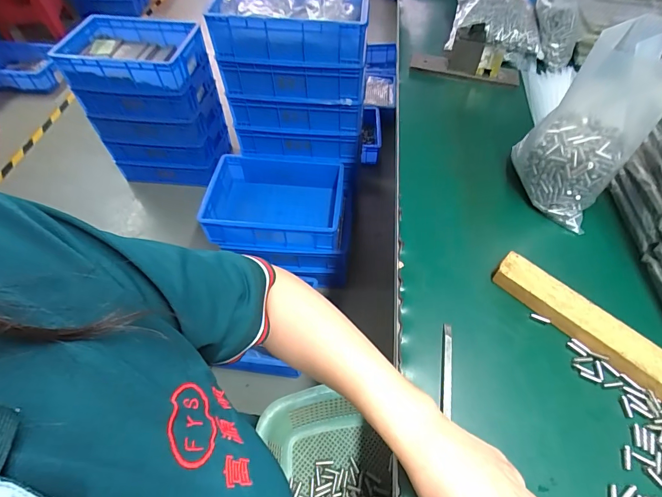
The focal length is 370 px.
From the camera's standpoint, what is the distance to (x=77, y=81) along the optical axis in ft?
4.361

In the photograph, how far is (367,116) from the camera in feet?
6.019

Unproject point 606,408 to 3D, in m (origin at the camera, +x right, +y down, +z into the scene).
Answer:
(0.280, 0.162, 0.347)

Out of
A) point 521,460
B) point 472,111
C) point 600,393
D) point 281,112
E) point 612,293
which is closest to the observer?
point 521,460

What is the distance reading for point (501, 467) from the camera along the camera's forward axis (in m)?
0.262

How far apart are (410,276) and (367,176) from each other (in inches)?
50.07

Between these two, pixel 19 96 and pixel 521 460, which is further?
pixel 19 96

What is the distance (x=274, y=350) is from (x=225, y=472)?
0.144m

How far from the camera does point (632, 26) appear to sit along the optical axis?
393 mm

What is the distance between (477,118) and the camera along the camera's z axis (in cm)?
68.9

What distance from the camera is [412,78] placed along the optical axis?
0.744 m

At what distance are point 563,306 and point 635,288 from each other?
0.150 m

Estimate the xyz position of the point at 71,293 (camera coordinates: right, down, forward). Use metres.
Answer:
(-0.128, 0.023, 0.193)

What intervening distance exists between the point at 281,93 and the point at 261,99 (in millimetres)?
65

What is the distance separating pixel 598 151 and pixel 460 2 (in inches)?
20.70

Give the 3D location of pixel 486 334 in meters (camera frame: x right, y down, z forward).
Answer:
(0.176, 0.097, 0.398)

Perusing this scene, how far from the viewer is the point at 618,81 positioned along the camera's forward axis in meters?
0.435

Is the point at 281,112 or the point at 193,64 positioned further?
the point at 193,64

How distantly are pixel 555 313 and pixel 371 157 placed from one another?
4.572ft

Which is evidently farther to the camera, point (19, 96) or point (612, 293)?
point (19, 96)

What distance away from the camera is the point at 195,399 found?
223 mm

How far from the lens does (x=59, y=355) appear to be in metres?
0.177

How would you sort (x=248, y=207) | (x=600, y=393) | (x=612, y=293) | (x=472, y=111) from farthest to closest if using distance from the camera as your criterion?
(x=248, y=207)
(x=472, y=111)
(x=612, y=293)
(x=600, y=393)
